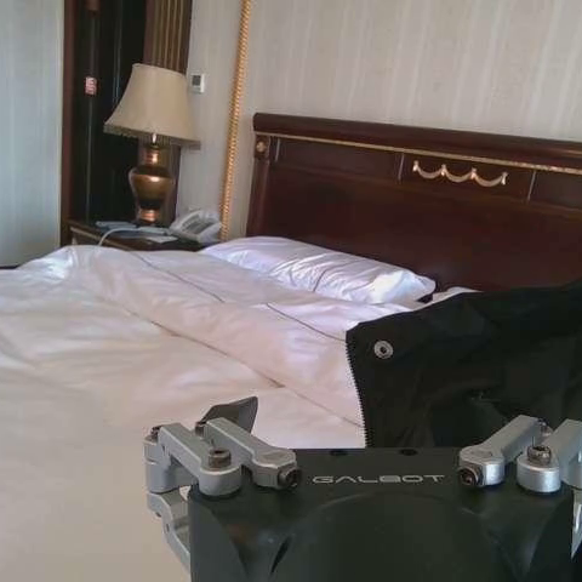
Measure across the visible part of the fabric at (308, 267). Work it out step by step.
True size ≈ 80.6 cm
Opposite edges: (217, 245), (424, 296)
Size in pixels = √((424 - 217)² + (296 - 245)²) = 213 px
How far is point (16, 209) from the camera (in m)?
3.045
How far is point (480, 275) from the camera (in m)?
1.720
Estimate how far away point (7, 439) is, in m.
0.578
